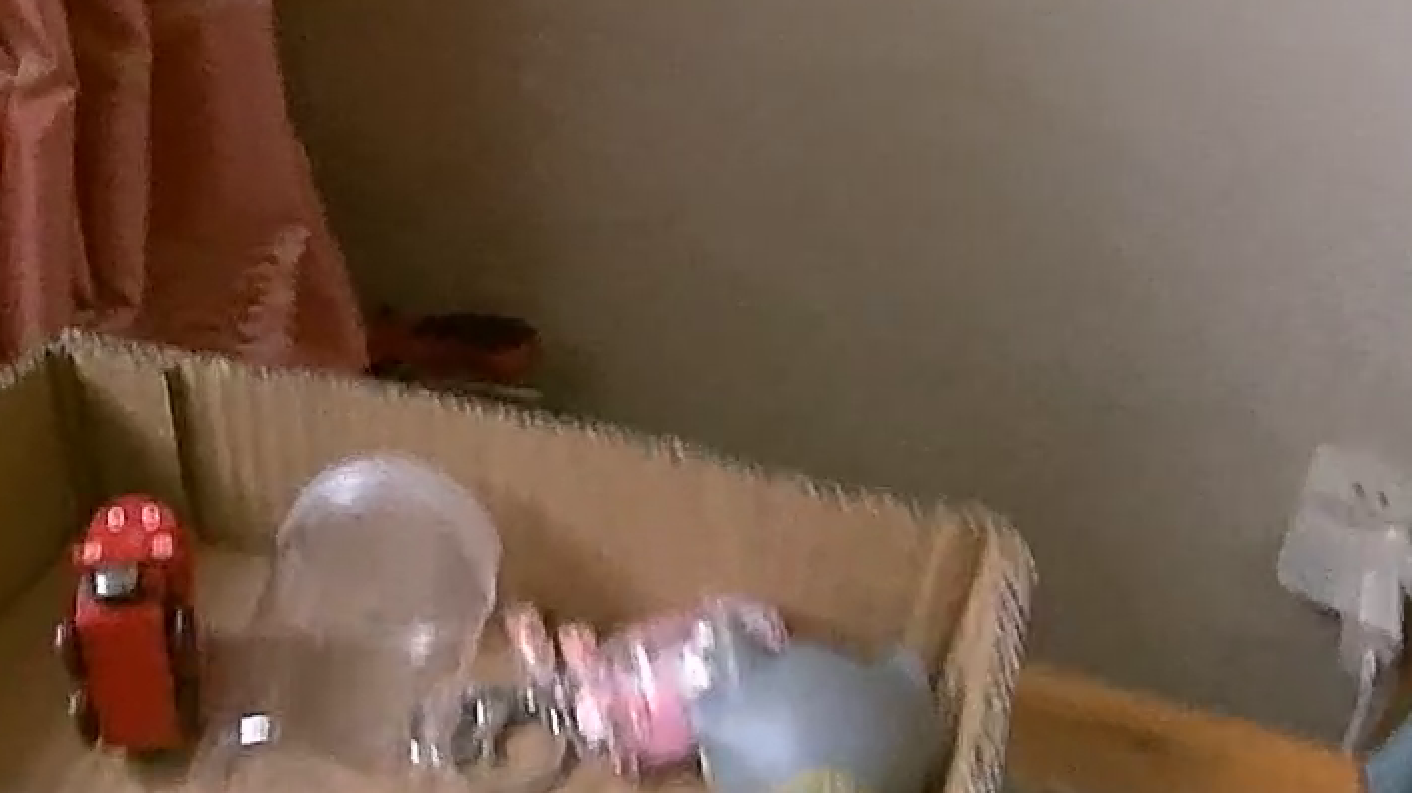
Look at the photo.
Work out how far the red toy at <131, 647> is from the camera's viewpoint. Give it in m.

about 0.320 meters

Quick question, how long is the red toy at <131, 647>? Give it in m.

about 0.059 meters

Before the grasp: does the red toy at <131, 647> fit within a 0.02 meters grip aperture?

no

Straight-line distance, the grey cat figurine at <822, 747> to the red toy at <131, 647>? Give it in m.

about 0.150 meters

